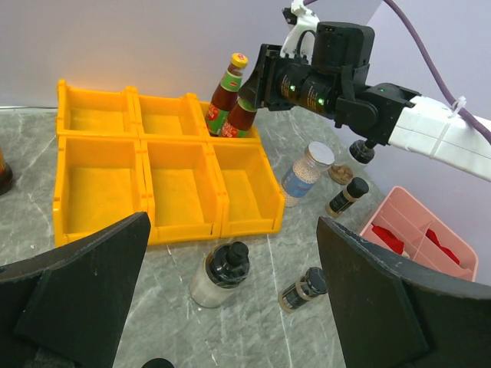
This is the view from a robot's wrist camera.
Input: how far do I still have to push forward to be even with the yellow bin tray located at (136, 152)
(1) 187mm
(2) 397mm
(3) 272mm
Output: 3
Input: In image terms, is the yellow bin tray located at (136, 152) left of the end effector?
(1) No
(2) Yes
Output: 2
